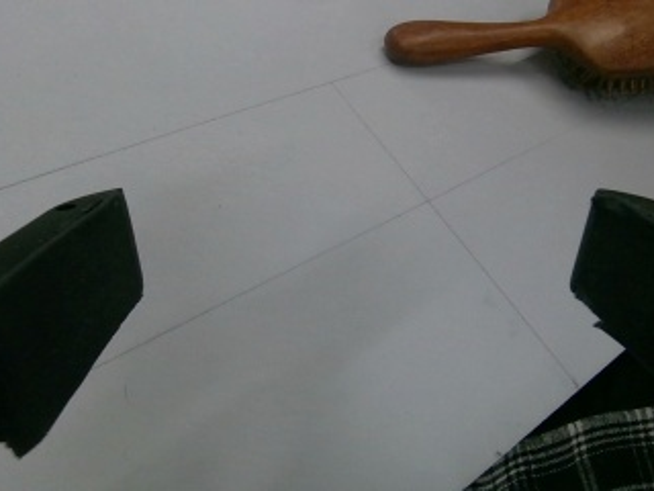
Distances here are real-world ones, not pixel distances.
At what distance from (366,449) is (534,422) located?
7.1cm

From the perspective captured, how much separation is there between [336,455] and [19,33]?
10.35 inches

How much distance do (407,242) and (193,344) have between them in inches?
4.18

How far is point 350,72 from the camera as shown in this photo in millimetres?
263

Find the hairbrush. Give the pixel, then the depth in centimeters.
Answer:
(597, 39), 25.8 centimeters

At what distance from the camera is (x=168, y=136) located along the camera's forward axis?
0.716ft

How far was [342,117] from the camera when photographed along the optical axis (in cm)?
24.4

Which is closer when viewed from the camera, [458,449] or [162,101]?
[458,449]

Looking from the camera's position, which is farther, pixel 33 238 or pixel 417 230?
pixel 417 230

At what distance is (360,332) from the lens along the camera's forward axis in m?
0.185

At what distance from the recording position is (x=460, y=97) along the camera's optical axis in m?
0.268

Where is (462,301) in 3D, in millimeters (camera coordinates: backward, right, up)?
(-200, 61, -25)

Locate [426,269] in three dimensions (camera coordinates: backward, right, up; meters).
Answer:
(-0.205, 0.046, -0.011)

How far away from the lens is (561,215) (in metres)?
0.235

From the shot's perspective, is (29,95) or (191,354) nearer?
(191,354)

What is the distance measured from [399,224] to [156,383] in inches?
5.00

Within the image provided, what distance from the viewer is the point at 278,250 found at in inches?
7.77

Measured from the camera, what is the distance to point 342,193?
0.219 metres
